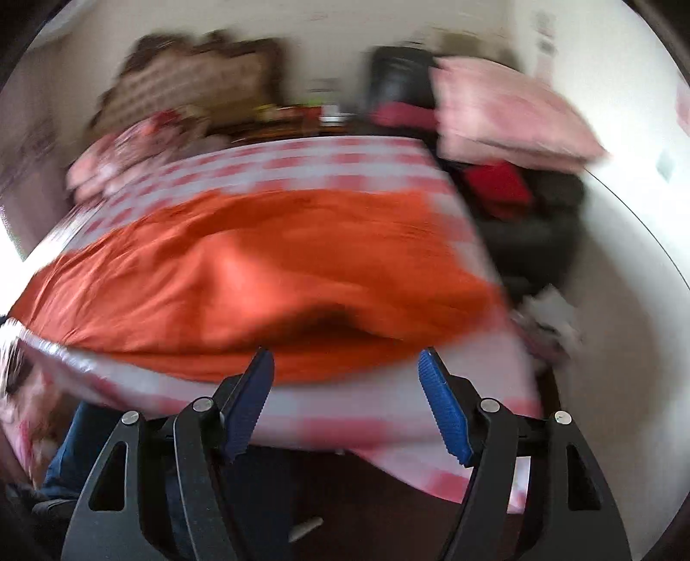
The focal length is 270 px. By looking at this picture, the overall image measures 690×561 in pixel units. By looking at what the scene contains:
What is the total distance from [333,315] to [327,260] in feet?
0.22

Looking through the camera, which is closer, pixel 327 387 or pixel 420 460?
pixel 420 460

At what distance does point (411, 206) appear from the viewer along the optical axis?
292mm

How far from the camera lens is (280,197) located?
31.6cm

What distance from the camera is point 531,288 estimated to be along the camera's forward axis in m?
0.79

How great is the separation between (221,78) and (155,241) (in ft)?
5.17

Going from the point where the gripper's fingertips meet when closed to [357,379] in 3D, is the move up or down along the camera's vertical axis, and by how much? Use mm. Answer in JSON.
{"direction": "down", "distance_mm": 25}

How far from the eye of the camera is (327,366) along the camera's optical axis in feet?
0.55

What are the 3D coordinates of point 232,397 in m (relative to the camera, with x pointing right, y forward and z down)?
(-0.036, 0.073, 0.034)

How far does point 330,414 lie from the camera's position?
15.3cm

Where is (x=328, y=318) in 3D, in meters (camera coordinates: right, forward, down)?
(-0.012, 0.183, 0.022)

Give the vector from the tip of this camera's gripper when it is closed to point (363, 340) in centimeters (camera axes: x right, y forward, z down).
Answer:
(1.0, 5.0, 0.0)

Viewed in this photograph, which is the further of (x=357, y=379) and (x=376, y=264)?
(x=376, y=264)

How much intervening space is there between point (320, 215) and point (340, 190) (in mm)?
69

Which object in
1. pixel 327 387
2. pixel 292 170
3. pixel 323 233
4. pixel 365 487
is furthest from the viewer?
pixel 292 170

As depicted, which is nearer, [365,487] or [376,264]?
[365,487]

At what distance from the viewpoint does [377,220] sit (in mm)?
267

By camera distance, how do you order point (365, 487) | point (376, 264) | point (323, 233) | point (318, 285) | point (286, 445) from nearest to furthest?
point (365, 487) < point (286, 445) < point (318, 285) < point (376, 264) < point (323, 233)

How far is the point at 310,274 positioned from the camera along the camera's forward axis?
0.21m

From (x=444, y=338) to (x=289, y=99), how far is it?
168.6 cm

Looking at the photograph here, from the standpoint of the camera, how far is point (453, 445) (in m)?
0.07

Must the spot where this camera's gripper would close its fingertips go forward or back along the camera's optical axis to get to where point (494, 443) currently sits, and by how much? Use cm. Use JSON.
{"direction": "back", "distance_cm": 7.7}

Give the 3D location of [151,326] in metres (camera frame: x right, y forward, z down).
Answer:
(-0.175, 0.190, 0.035)

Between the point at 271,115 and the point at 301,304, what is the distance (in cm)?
148.7

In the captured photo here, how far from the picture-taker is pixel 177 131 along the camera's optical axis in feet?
3.54

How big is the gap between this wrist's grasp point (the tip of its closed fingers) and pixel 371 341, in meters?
0.05

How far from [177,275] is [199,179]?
0.31 m
